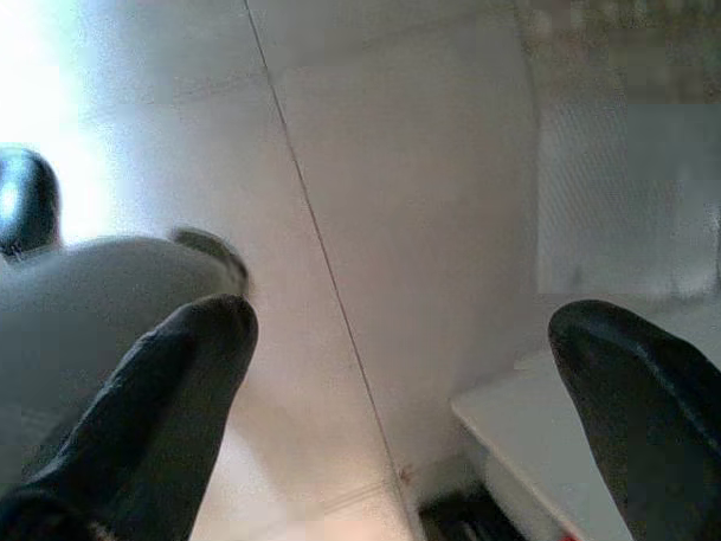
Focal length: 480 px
From where the picture was taken, the point at <11, 154> is about 53.5 cm away.
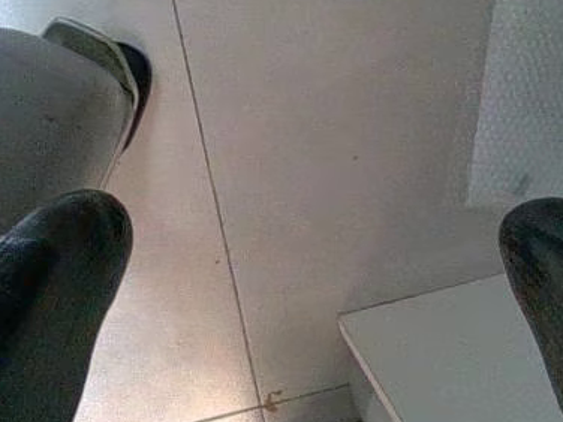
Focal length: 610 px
From where the picture was taken, the point at <3, 267> is about 7.1 cm away.
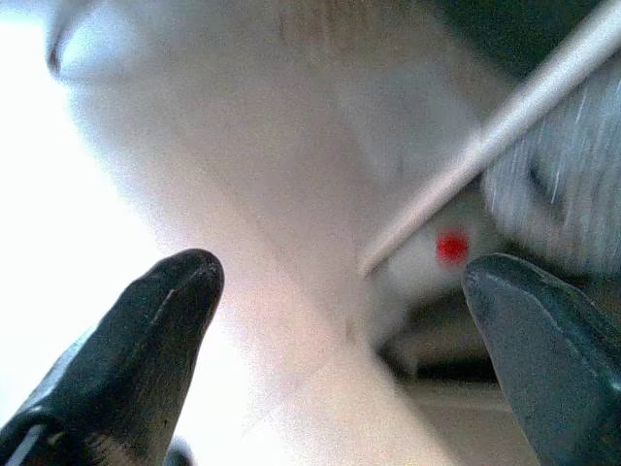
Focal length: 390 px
From where the picture was taken, the point at <249, 424> is about 64.5 cm away.
